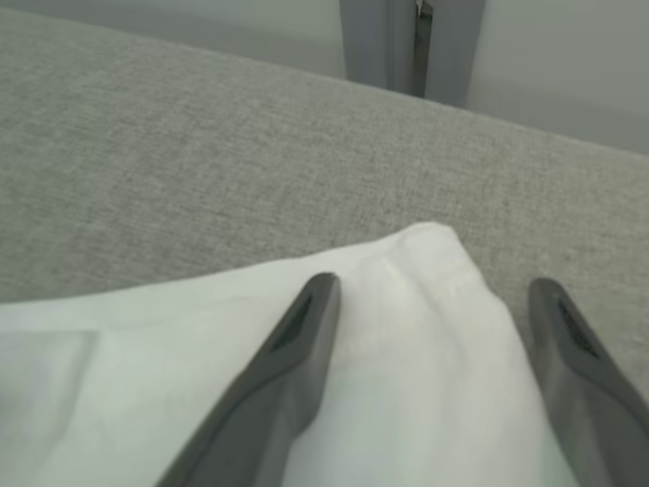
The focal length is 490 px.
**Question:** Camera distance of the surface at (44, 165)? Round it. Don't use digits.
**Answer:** sixteen centimetres

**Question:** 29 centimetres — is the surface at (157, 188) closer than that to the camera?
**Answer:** yes

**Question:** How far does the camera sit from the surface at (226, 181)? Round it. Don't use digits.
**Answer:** fifteen centimetres

